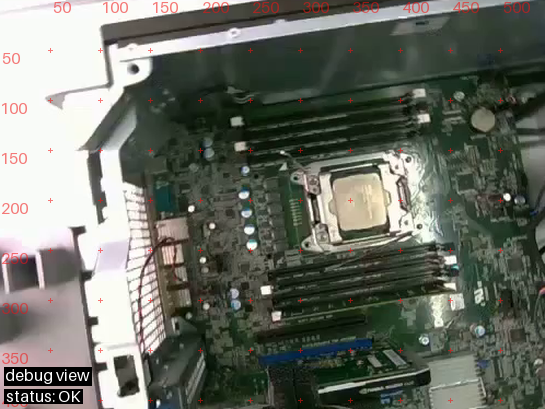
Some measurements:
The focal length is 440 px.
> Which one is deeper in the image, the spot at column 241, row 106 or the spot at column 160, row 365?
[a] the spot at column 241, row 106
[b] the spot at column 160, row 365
a
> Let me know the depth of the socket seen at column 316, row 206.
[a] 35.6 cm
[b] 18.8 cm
a
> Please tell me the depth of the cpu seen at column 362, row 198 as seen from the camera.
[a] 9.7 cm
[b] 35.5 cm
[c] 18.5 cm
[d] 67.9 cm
b
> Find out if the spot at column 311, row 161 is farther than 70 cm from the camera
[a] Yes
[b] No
b
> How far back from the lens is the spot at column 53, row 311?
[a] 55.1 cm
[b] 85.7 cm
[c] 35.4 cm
c
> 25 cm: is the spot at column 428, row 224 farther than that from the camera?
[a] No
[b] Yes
b
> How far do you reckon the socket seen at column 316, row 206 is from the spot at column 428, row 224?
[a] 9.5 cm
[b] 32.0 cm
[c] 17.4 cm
a
